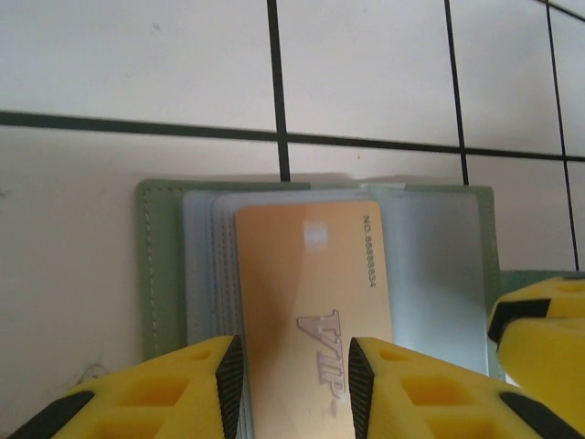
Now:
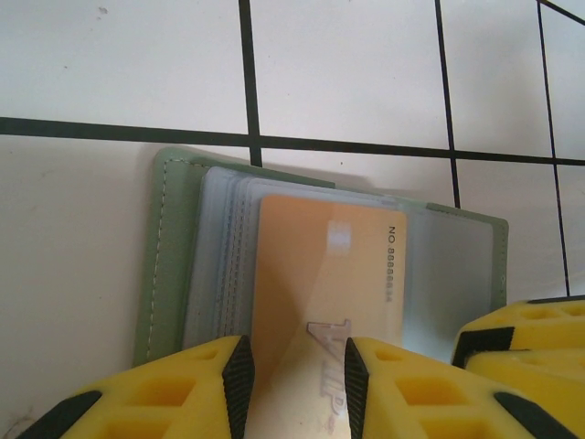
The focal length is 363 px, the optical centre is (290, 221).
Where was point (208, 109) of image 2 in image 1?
[241, 108]
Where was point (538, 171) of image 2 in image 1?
[548, 168]
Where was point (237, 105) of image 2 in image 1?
[266, 105]
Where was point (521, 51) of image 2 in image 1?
[530, 53]
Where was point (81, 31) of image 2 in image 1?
[136, 42]
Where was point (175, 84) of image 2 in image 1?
[213, 86]
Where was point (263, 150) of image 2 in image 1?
[290, 145]
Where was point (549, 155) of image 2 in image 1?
[559, 151]
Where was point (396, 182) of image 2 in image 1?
[409, 175]
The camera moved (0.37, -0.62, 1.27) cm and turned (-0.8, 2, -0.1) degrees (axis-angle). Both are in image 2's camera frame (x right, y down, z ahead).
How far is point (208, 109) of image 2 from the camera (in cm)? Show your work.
In image 1: (241, 108)
Lens distortion: small
Corrected for the turn = (241, 108) rotated by (0.8, -2, 0.1) degrees = (228, 102)
Parallax in x = 228 − 208 = 20 px
Pixels from centre = 228 − 290 = -62 px
Depth = (focal length × move right − pixels from centre × move ahead) ÷ parallax = (363 × 0.37 − (-62) × 1.27) ÷ 20 = (134.31 − (-78.74)) ÷ 20 = 213.05 ÷ 20 = 10.7 cm
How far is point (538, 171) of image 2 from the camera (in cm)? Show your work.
In image 1: (548, 168)
Lens distortion: small
Corrected for the turn = (548, 168) rotated by (0.8, -2, 0.1) degrees = (530, 165)
Parallax in x = 530 − 538 = -8 px, too small to triangulate
Depth by eye ≈ 20.5 cm
